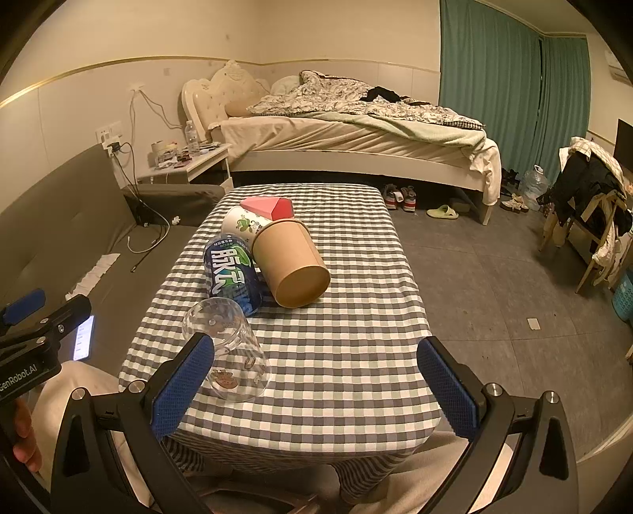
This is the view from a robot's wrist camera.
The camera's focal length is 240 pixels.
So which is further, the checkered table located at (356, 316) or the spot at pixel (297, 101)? spot at pixel (297, 101)
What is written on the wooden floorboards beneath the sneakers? The floor is grey tile, not wooden floorboards.
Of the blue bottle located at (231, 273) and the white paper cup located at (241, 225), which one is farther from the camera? white paper cup
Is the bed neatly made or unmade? It is unmade.
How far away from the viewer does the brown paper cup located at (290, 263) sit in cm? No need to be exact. 27
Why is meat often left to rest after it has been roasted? Resting allows the juices to redistribute, so that less liquid is lost when the meat is carved.
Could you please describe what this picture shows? The picture shows a room with a bed, a sofa and green curtains, with several cups and a can grouped on a cloth-covered table in the foreground, between the jaws of a gripper.
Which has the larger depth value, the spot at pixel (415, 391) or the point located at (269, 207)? point located at (269, 207)
